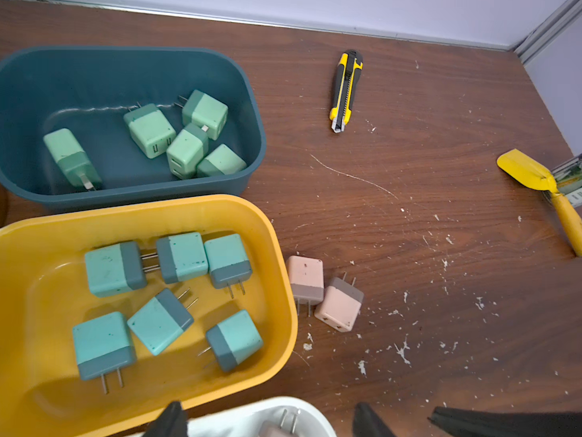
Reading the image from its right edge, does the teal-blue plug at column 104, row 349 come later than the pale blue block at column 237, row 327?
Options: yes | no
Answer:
yes
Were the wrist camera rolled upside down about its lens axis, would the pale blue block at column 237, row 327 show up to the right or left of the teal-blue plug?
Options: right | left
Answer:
left
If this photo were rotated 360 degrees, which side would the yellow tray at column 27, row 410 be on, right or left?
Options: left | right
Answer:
left
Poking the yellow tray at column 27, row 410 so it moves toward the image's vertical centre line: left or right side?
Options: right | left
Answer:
left
